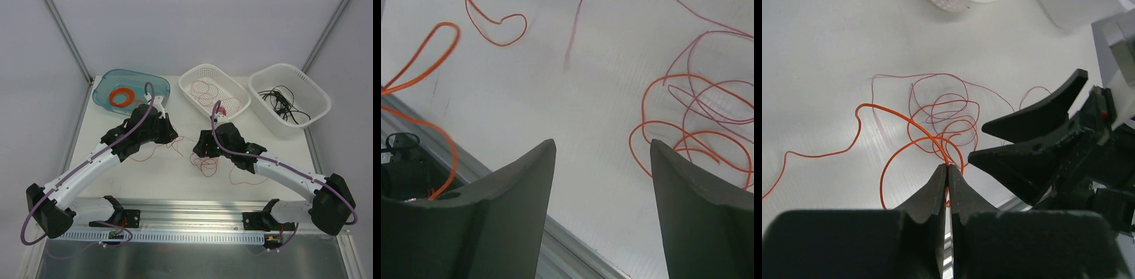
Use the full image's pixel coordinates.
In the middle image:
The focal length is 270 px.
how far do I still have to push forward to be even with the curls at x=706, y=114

8.1 cm

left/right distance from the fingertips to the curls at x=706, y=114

9.7 cm to the right

